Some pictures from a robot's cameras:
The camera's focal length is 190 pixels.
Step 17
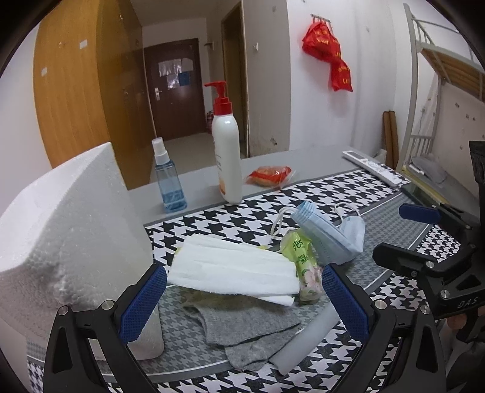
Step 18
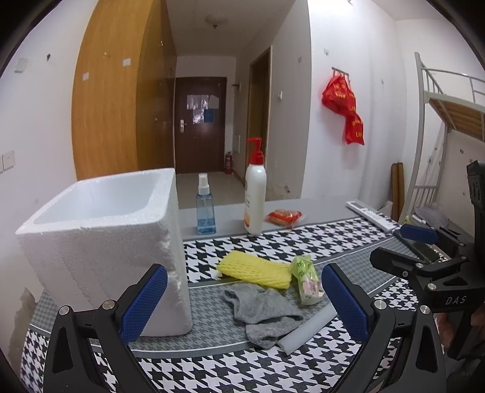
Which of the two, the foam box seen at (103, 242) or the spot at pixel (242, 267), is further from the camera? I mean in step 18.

spot at pixel (242, 267)

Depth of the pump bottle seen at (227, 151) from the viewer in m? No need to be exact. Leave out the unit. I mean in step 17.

0.26

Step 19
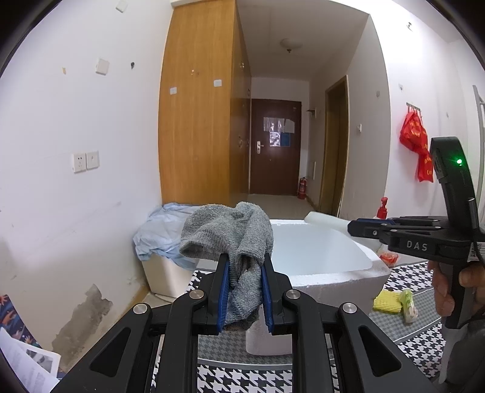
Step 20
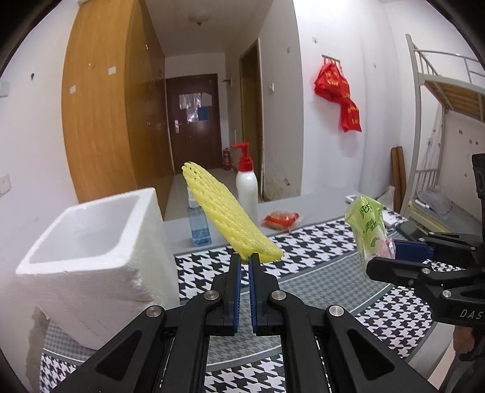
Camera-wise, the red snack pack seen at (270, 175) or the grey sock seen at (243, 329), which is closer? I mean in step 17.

grey sock

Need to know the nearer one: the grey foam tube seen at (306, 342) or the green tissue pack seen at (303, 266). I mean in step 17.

grey foam tube

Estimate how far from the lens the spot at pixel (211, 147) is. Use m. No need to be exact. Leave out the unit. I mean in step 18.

3.64

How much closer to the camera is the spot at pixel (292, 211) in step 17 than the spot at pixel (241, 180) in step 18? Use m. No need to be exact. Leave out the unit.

2.94

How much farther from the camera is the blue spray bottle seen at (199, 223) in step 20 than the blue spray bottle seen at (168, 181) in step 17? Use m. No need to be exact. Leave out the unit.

0.08

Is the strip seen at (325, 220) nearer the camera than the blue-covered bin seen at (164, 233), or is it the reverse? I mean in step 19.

strip

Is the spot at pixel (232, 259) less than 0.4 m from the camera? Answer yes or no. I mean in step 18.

yes

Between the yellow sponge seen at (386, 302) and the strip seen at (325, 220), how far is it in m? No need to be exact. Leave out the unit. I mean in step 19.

0.27

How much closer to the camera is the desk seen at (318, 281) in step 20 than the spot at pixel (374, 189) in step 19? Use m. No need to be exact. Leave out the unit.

1.07

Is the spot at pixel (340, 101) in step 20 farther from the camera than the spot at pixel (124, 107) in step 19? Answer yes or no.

yes

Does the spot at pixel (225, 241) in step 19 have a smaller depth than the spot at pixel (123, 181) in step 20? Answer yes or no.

yes

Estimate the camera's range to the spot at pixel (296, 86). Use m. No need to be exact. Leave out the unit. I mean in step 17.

1.08

